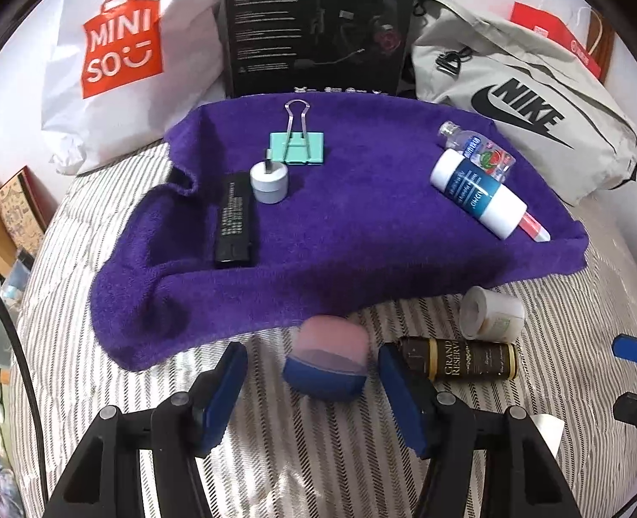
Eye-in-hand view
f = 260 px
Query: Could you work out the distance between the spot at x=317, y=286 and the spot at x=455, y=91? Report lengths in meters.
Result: The distance is about 0.317 meters.
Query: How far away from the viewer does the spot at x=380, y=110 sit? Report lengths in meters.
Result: It's about 0.236 meters away.
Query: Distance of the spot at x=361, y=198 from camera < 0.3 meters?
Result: Yes
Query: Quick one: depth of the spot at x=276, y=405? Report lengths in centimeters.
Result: The spot at x=276, y=405 sits about 10.6 centimeters away.
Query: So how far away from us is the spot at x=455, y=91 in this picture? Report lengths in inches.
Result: Roughly 9.8 inches from the viewpoint.
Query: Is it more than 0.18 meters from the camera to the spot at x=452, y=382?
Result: No
